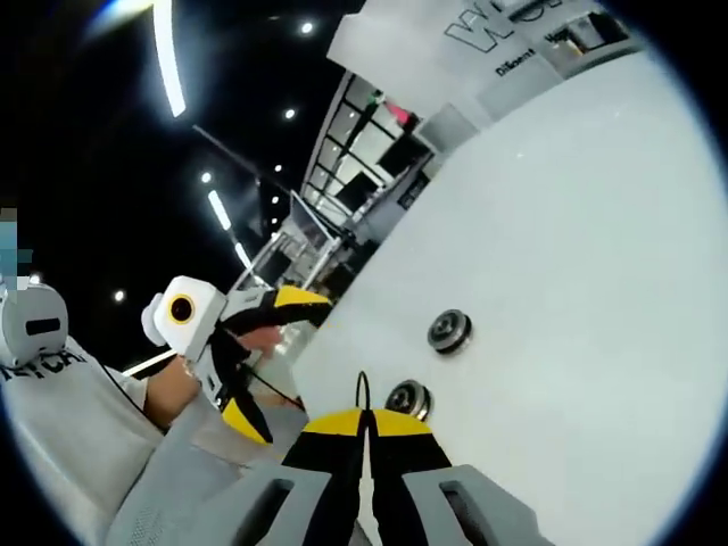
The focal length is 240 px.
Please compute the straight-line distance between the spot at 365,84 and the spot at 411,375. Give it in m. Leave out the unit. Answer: 3.70
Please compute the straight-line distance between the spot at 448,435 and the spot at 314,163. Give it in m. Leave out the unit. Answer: 5.06
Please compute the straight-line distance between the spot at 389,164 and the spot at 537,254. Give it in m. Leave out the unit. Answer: 3.67
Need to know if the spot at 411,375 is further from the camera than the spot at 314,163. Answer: No.
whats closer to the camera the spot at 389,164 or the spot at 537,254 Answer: spot at 537,254
